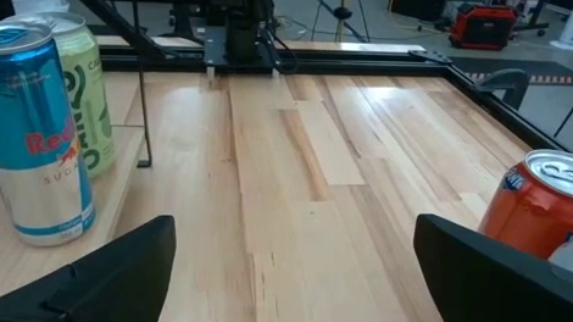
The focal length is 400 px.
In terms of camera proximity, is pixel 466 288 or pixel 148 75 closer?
pixel 466 288

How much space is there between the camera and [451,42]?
12.465 feet

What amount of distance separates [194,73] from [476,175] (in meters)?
0.436

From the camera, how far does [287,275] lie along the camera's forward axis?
0.315 metres

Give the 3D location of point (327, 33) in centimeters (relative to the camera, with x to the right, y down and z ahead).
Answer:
(31.4, -99.7, 311.7)

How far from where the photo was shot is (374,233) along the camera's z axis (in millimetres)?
366

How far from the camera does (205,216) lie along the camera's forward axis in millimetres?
360

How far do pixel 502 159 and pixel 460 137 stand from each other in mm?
60

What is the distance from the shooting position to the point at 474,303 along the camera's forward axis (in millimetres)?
84

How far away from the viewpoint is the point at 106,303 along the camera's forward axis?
6.8 cm

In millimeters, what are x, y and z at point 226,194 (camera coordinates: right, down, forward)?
(-60, 33, 391)

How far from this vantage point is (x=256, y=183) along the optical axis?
1.349 feet

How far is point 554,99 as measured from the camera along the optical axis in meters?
2.882

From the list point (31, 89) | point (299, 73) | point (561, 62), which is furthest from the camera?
point (561, 62)

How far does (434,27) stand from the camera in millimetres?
4218

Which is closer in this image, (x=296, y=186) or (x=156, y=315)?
(x=156, y=315)

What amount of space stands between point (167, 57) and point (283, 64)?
19.1 cm

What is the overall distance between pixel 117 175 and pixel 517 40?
15.336ft

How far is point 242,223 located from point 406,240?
149 mm

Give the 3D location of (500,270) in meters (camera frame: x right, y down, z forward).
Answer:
(0.040, 0.020, 0.076)

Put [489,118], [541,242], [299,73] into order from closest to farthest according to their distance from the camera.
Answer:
1. [541,242]
2. [489,118]
3. [299,73]

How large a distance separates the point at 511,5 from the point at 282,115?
14.350 ft

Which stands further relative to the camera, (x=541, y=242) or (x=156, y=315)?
(x=541, y=242)
